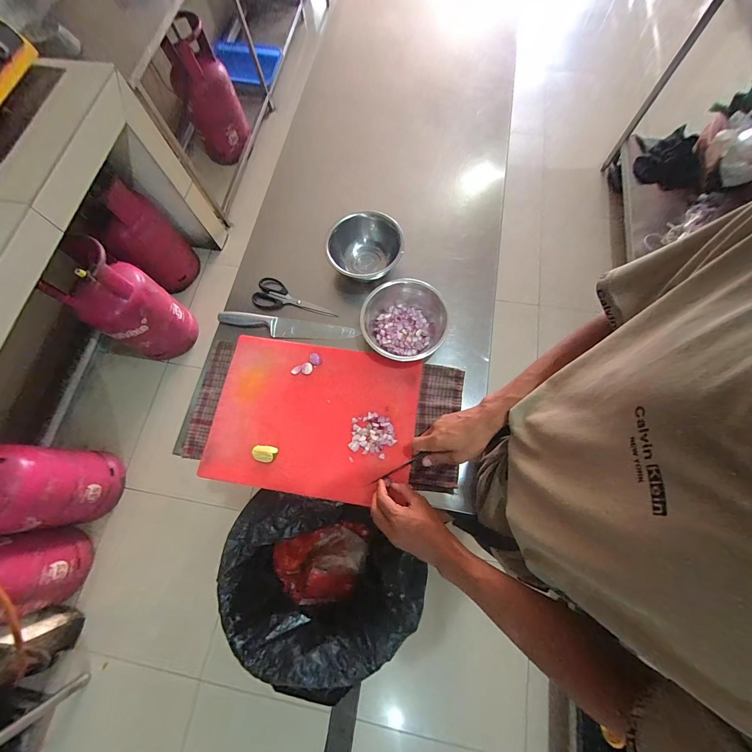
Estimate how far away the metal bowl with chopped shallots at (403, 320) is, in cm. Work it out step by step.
Edge pixels: (359, 320), (448, 320)
Physical size across the view ≈ 18.3 cm
Apparent size = 448 − 359 = 89 px
Focal length ≈ 320 px
Depth = focal length × physical size / apparent size = 320 × 18.3 / 89 = 65.8 cm
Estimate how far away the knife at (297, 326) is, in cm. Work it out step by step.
Edge pixels: (217, 316), (359, 336)
Physical size across the view ≈ 30.5 cm
Apparent size = √((359 − 217)² + (336 − 316)²) = 143 px
Depth = focal length × physical size / apparent size = 320 × 30.5 / 143 = 68.3 cm
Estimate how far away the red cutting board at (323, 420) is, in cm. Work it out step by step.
Edge pixels: (217, 401), (413, 437)
Physical size across the view ≈ 38.4 cm
Apparent size = √((413 − 217)² + (437 − 401)²) = 199 px
Depth = focal length × physical size / apparent size = 320 × 38.4 / 199 = 61.7 cm
